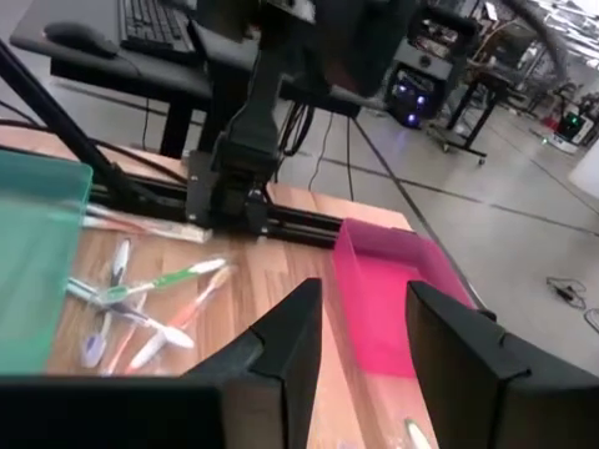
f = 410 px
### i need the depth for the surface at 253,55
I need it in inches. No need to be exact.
37 inches

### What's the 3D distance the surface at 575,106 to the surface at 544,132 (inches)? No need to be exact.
21 inches

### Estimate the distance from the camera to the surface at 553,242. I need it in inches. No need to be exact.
139 inches

